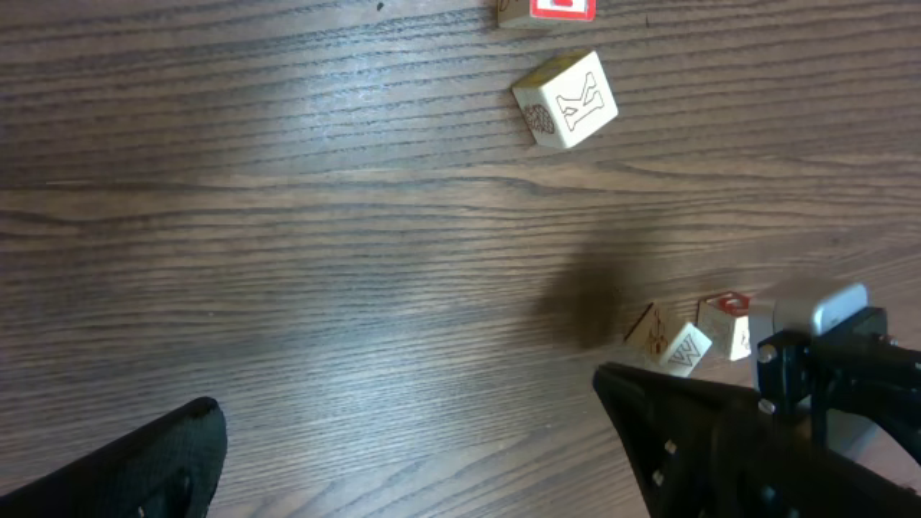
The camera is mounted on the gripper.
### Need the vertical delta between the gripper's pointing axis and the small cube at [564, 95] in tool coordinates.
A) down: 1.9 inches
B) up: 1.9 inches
B)

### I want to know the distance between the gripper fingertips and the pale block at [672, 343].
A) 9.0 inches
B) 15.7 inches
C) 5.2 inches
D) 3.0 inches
A)

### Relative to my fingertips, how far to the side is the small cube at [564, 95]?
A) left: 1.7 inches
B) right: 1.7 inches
B)

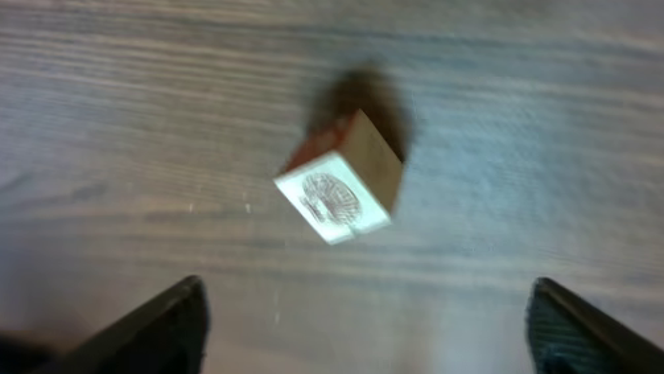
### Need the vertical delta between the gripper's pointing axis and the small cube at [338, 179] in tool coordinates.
Up: 0.2 inches

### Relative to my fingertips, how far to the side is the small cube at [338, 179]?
Left: 0.3 inches

